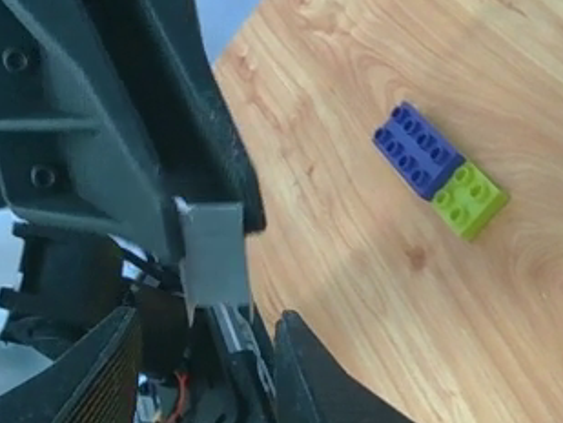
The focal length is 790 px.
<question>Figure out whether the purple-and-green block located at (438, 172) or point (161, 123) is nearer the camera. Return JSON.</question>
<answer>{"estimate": "point (161, 123)"}</answer>
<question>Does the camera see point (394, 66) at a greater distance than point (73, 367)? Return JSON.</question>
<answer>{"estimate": true}</answer>
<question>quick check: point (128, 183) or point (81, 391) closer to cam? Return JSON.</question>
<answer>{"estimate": "point (81, 391)"}</answer>
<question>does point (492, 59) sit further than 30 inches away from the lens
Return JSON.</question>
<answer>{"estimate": false}</answer>
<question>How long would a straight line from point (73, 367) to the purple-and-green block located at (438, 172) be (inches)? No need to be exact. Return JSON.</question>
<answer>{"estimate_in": 14}</answer>
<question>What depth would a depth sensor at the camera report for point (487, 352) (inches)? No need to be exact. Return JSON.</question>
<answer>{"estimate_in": 15}</answer>
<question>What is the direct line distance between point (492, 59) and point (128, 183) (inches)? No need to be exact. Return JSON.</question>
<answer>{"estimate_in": 14}</answer>
